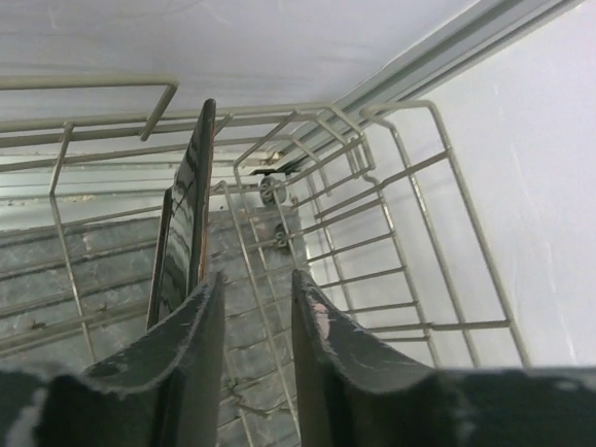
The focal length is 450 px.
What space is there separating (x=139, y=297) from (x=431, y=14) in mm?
332

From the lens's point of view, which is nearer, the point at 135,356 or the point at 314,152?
the point at 135,356

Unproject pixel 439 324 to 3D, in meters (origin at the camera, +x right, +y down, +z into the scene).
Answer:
(0.104, 0.076, 0.340)

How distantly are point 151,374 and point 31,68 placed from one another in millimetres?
290

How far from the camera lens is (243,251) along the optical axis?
45.5 centimetres

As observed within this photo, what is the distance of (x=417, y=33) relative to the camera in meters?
0.360

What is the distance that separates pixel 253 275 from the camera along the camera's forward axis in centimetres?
45.0

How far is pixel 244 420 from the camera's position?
0.410 meters

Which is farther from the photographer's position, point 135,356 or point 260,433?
point 260,433

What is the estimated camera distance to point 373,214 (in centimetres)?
38.8

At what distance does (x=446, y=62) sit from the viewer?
0.365 metres

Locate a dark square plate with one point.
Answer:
[185,227]

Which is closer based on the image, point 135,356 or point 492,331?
point 135,356

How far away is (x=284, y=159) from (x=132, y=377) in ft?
1.285

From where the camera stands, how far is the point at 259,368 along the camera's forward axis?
1.407ft

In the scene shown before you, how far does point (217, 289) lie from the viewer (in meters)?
0.127

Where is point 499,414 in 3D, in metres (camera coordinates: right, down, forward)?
(0.015, 0.014, 0.033)

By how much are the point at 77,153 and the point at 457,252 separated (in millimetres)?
302
